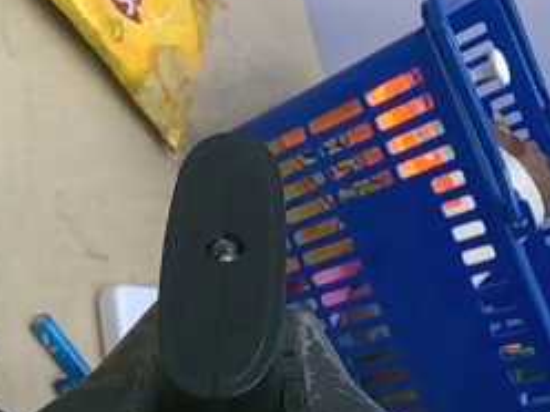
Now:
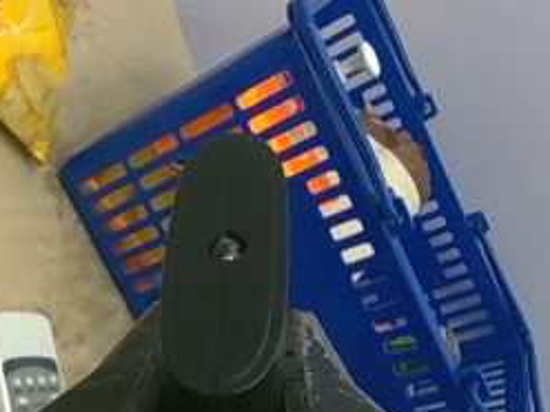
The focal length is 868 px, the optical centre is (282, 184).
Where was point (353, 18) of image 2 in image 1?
[485, 27]
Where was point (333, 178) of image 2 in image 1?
[458, 178]
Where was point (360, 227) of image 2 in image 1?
[483, 228]
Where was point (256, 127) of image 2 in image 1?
[383, 124]
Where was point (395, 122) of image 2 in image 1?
[523, 133]
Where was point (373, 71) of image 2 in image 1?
[503, 80]
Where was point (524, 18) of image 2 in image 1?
out of view
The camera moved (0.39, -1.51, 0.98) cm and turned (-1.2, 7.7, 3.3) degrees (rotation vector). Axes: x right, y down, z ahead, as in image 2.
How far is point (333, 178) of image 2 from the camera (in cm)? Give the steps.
Match in image 1: (458, 178)
Lens distortion: small
Without the rotation = (458, 178) rotated by (1.2, -7.7, -3.3) degrees = (338, 153)
Disparity in y = 153 − 178 = -25 px
Pixels from centre = 153 − 184 = -31 px
Depth = (focal length × move down − pixels from centre × move ahead) ÷ disparity = (868 × (-1.51) − (-31) × 0.98) ÷ (-25) = (-1310.68 − (-30.38)) ÷ (-25) = -1280.3 ÷ (-25) = 51.2 cm
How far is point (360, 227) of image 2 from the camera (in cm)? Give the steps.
Match in image 1: (483, 228)
Lens distortion: small
Without the rotation = (483, 228) rotated by (1.2, -7.7, -3.3) degrees = (365, 201)
Disparity in y = 201 − 227 = -26 px
Pixels from centre = 201 − 184 = 17 px
Depth = (focal length × move down − pixels from centre × move ahead) ÷ disparity = (868 × (-1.51) − 17 × 0.98) ÷ (-26) = (-1310.68 − 16.66) ÷ (-26) = -1327.34 ÷ (-26) = 51.1 cm
